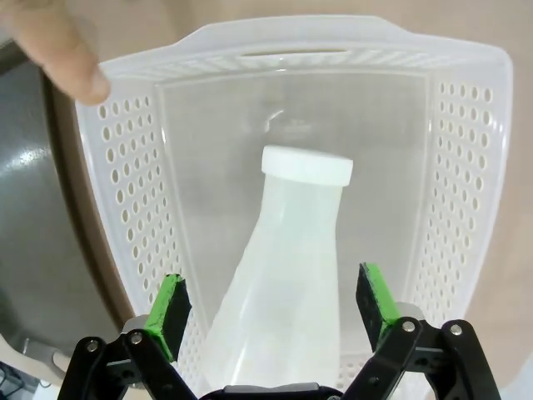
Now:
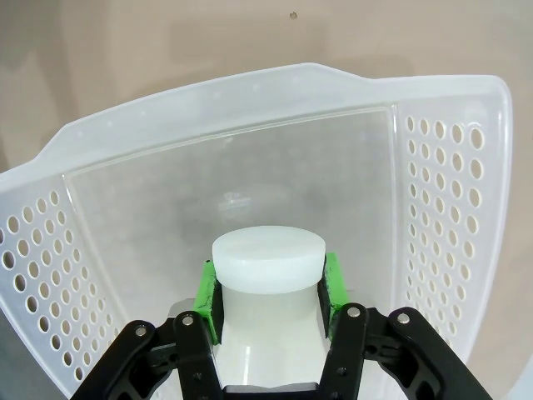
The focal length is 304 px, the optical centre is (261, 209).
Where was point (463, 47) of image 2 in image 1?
[491, 41]
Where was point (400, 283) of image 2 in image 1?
[421, 225]
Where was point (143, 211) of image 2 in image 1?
[223, 124]
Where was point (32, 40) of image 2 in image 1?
out of view
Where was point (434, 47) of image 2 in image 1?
[467, 37]
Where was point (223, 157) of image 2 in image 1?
[296, 90]
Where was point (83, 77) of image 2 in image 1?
[188, 13]
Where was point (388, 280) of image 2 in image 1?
[412, 219]
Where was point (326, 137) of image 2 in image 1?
[377, 89]
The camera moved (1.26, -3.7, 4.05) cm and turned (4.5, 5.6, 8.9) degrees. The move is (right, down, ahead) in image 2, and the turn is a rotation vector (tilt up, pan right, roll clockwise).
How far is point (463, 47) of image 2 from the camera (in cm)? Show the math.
In image 1: (491, 41)
Lens distortion: too large to triangulate
Estimated depth ~ 12.8 cm
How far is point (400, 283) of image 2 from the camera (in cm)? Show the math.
In image 1: (421, 225)
Lens distortion: too large to triangulate
Estimated depth ~ 18.1 cm
